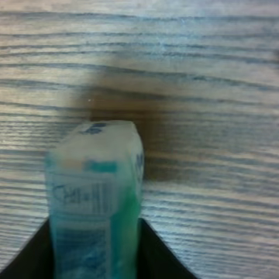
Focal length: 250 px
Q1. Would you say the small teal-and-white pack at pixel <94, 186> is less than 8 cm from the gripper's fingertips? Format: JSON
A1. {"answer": true}

